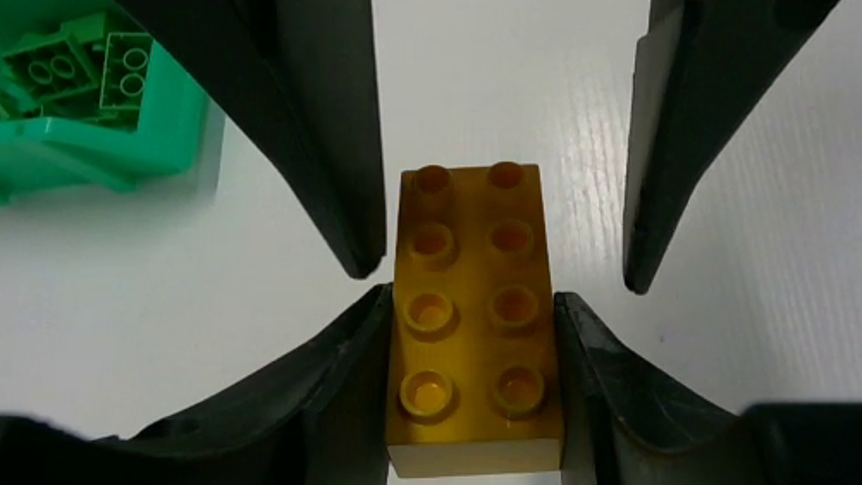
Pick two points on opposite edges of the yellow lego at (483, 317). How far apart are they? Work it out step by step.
True size ≈ 3.0 cm
Opposite edges: (394, 322), (550, 315)
Apparent size = √((550 - 394)² + (322 - 315)²) = 156 px
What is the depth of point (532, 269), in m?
0.131
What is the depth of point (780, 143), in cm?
31.2
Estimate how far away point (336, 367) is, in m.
0.101
